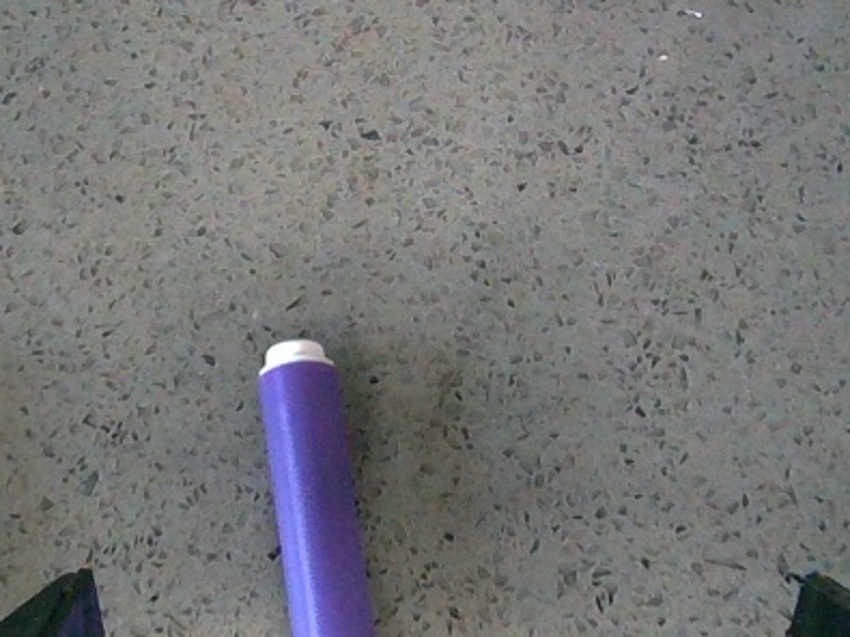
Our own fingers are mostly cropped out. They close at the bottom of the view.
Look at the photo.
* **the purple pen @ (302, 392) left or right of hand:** Left
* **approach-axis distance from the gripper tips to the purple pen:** 7 cm
